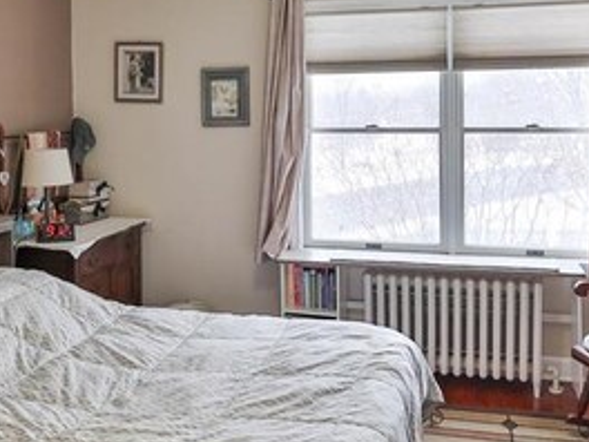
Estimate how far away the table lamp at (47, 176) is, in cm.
378.3
